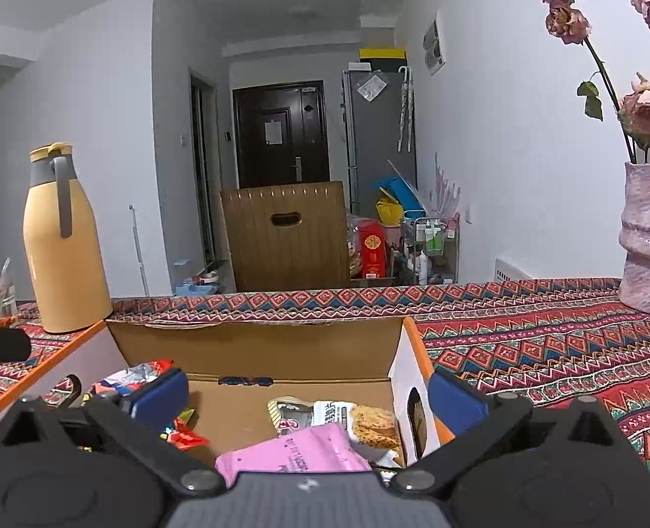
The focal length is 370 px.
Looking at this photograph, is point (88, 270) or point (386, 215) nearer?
point (88, 270)

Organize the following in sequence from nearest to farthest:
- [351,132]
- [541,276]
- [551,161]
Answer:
[551,161] → [541,276] → [351,132]

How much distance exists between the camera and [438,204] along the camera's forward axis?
2.280 meters

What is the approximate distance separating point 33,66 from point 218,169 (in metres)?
2.377

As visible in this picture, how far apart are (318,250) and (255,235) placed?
0.658ft

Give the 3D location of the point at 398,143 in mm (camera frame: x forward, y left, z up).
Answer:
(2847, -602, 986)

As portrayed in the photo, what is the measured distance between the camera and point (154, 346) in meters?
0.355

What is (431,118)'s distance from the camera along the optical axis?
2282mm

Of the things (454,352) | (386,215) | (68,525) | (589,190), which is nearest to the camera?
(68,525)

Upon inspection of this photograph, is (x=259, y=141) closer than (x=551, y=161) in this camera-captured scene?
No

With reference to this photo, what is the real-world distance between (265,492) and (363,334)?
11.38 inches

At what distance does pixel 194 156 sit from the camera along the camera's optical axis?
10.864 ft

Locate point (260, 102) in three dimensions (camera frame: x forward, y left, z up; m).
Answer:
(4.422, 0.815, 2.112)

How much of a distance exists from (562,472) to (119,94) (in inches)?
122.07

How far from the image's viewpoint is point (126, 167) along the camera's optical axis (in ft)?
8.084

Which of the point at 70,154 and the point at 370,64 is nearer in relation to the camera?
the point at 70,154

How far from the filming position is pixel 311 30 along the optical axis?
12.388 feet

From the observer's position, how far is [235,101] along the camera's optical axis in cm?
441.0

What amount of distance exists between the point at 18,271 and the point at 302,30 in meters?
4.074

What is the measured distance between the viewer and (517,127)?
3.732 feet

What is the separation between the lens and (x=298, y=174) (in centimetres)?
467.7

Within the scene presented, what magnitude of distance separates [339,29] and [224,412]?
14.814 feet

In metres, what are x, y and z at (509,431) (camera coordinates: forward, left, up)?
(0.069, -0.042, -0.037)
